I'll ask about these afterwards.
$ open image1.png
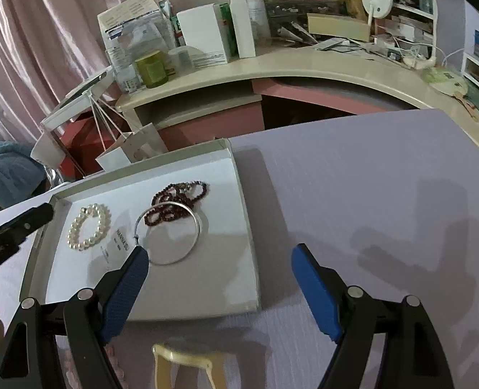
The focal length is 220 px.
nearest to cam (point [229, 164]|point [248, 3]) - point [229, 164]
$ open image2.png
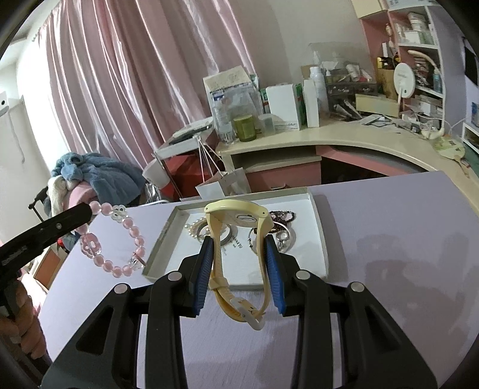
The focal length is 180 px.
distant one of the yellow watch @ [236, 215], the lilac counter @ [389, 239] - the lilac counter
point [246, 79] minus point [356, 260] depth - 48 cm
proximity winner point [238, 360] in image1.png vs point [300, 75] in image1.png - point [238, 360] in image1.png
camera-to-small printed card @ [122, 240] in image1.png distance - 22 cm
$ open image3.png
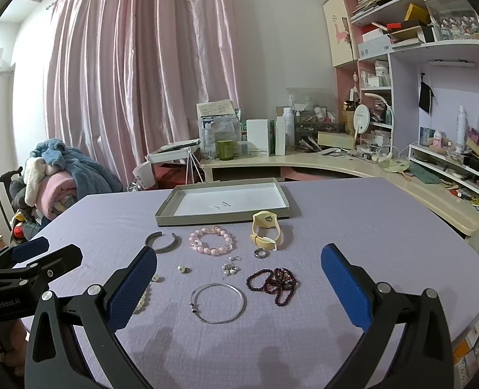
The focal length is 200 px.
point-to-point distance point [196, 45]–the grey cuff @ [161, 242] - 124 cm
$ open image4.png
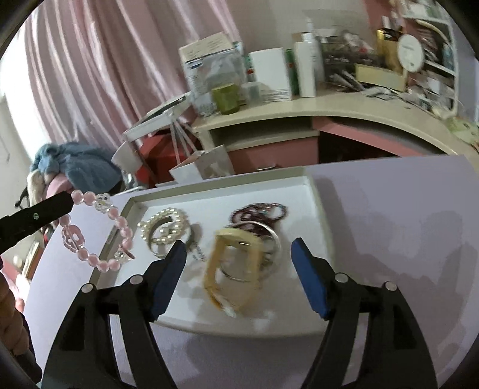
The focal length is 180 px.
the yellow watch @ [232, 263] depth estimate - 19 cm
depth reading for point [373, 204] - 18 cm
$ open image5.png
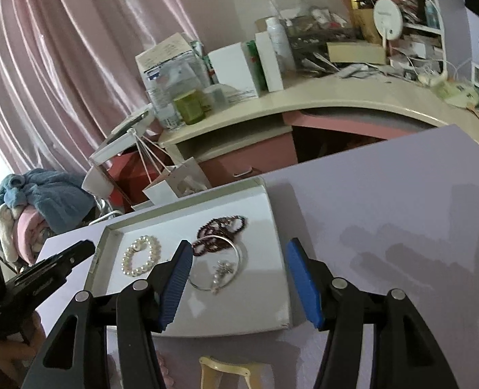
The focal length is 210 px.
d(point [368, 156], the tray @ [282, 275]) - 22 cm
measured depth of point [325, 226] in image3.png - 38 cm
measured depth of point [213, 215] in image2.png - 13 cm
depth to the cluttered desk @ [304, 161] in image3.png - 89 cm
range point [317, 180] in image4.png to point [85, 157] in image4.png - 121 cm
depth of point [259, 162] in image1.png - 26 cm
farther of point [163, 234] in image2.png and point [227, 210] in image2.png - point [163, 234] in image2.png
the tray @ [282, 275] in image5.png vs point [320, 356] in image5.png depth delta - 7 cm
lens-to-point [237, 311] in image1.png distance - 15 cm
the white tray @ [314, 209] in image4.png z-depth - 20 cm
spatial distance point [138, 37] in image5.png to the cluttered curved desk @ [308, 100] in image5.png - 80 cm
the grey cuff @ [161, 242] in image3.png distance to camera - 37 cm
